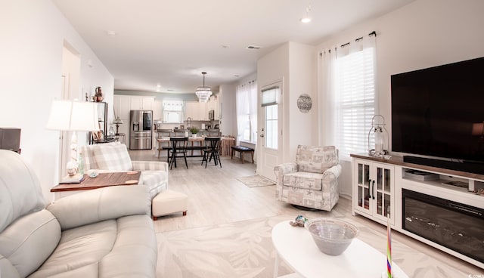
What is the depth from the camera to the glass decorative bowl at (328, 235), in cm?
143.4
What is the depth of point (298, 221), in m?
1.697
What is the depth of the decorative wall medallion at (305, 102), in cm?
445.7
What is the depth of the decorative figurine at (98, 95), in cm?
496.1
